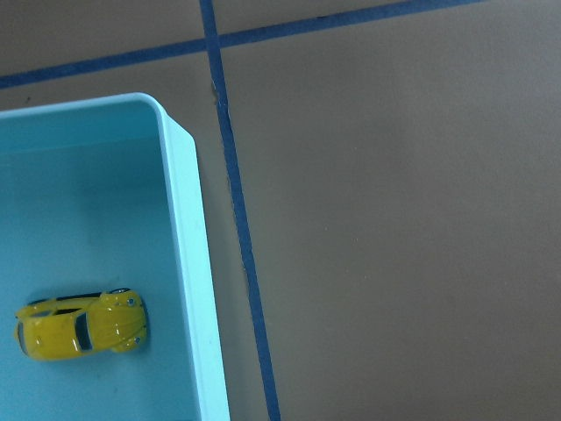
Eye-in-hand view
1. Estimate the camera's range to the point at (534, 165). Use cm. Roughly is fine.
I'd say 32 cm.
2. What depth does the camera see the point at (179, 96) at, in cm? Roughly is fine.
It's 33 cm away.
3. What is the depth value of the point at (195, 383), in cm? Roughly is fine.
The depth is 24 cm.
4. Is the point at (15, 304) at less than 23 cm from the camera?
nope
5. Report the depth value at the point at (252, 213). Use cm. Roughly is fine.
34 cm or so.
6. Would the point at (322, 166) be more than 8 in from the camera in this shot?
yep
